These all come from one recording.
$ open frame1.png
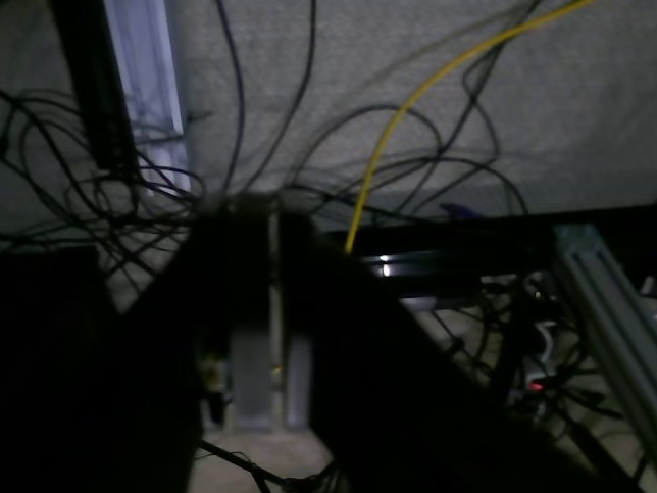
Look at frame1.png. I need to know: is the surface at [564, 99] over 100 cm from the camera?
No.
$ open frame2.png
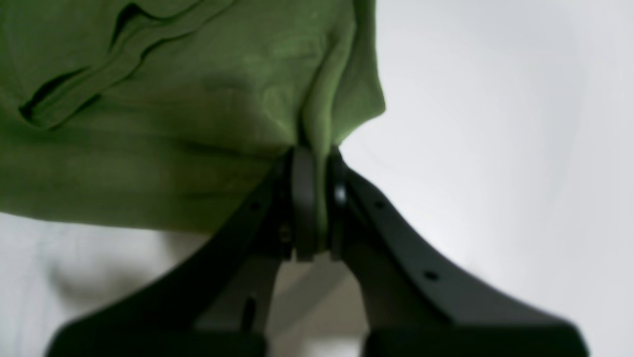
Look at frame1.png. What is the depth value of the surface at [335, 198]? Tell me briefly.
69.1 cm or so.
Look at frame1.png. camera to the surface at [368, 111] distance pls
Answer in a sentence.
Its depth is about 61.6 cm.
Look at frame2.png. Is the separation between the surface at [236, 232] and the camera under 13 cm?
Yes.
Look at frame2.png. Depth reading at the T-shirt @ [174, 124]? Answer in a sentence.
The depth is 12.4 cm.
